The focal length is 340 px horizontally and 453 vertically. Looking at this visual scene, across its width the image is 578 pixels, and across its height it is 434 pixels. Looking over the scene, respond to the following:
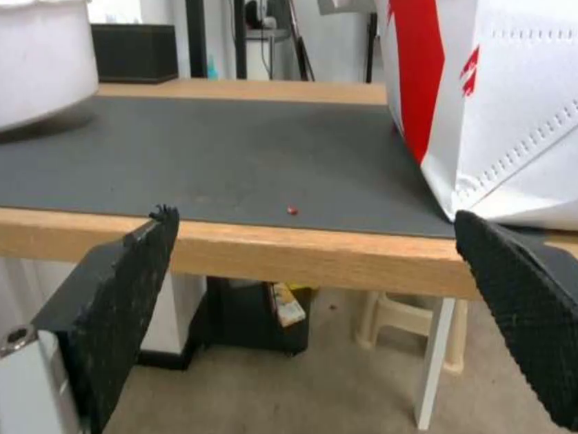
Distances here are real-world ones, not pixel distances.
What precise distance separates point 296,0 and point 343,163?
278.6 centimetres

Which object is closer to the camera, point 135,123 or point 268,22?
point 135,123

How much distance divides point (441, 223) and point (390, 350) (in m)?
1.136

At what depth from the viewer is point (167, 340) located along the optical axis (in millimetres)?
1189

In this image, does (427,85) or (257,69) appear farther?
(257,69)

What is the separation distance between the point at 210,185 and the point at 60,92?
230 mm

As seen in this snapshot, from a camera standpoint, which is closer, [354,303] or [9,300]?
[9,300]

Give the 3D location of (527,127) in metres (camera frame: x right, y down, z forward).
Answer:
(0.162, -0.045, 0.223)

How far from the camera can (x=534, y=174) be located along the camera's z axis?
9.04 inches

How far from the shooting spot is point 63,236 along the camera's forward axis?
0.859 feet

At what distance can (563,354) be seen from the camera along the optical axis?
78 millimetres

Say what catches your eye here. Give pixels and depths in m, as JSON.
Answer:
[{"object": "small red scrap", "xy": [293, 210], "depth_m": 0.268}]

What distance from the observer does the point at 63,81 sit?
1.284 ft

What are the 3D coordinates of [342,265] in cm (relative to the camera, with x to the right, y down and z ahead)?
(3.9, 2.6, 24.0)

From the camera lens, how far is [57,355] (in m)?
0.071

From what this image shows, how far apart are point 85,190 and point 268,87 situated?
1.675 feet

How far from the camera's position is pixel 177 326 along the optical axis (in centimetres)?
116.6

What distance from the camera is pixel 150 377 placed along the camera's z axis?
1.188 meters
